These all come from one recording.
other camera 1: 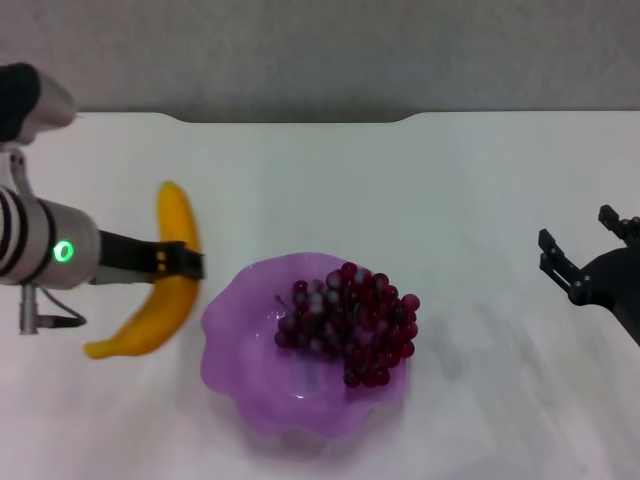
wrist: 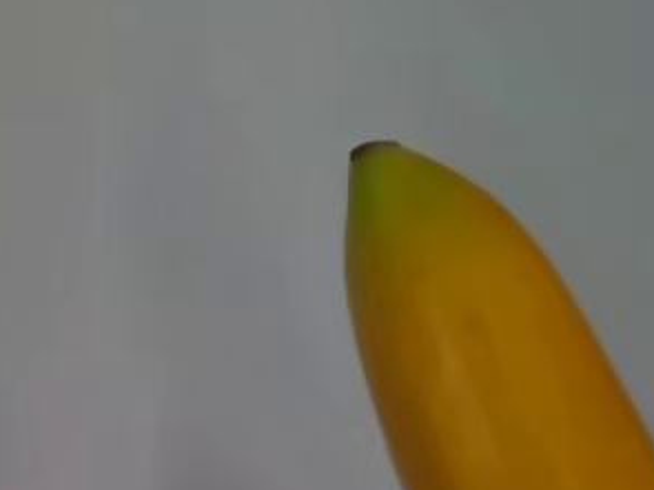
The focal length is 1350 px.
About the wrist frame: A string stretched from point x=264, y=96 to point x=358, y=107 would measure 0.030 m.
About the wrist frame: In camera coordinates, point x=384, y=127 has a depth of 0.421 m.
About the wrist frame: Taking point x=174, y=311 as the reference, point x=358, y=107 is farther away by 0.056 m.
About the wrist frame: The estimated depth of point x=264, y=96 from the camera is 0.415 m.
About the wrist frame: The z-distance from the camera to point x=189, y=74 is 0.412 m.
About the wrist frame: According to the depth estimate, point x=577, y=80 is 0.454 m from the camera.
